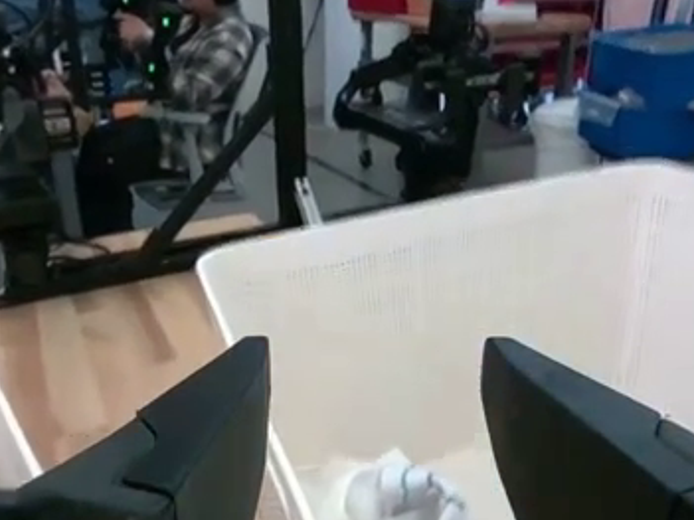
[INFO] camera-nearest of point (x=10, y=350) and point (x=339, y=382): Point (x=339, y=382).
[INFO] viewer distance to point (x=200, y=348): 698 mm.
[INFO] point (x=677, y=44) depth: 2332 mm.
[INFO] range to point (x=384, y=493): 398 mm.
[INFO] d(point (x=677, y=44), point (x=228, y=279)): 2440 mm.
[INFO] point (x=570, y=105) camera depth: 2962 mm.
